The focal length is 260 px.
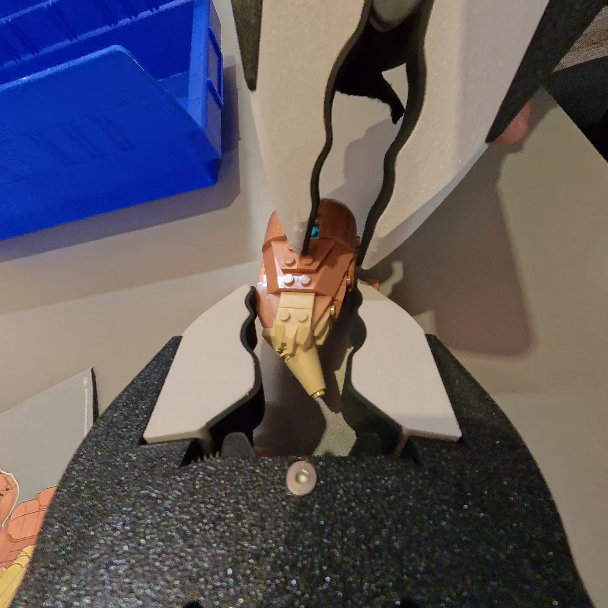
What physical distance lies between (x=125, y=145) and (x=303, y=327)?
0.616ft

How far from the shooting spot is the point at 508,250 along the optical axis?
0.159 m

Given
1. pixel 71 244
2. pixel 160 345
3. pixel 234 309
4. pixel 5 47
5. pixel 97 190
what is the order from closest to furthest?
1. pixel 234 309
2. pixel 160 345
3. pixel 97 190
4. pixel 71 244
5. pixel 5 47

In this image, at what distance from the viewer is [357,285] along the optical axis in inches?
4.75

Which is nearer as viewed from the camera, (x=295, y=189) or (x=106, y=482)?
(x=106, y=482)

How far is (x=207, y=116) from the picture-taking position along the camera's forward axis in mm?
187

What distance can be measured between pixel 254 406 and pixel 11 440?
8.72 inches

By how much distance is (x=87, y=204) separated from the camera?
22.7 centimetres

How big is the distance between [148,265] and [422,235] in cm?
21.3

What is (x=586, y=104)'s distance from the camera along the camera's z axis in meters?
0.241

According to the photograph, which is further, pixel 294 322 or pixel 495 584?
pixel 294 322

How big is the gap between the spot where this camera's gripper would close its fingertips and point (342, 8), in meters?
0.104

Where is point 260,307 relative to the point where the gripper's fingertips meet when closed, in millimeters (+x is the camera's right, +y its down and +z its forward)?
(-20, 11, -21)

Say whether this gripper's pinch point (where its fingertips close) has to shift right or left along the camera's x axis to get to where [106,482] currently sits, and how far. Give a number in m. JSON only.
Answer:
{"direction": "left", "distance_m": 0.040}

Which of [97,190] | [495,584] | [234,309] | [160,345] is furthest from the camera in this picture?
[97,190]

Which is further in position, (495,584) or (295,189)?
(295,189)

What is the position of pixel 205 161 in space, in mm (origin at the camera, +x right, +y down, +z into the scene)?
(-80, -115, 206)

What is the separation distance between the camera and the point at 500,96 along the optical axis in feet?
0.231

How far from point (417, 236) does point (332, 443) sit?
14.1cm

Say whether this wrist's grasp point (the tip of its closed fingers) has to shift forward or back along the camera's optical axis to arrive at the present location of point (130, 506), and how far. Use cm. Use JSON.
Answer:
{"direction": "back", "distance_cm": 9.8}

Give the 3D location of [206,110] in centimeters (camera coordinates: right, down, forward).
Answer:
(-7.2, -14.4, 18.9)

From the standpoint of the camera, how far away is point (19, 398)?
0.619ft

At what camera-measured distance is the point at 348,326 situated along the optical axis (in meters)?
0.161

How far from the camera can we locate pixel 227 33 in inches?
12.44

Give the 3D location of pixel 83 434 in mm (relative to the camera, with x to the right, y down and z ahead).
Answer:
(-142, 84, 164)

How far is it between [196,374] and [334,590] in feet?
0.188

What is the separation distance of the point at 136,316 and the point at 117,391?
0.054 metres
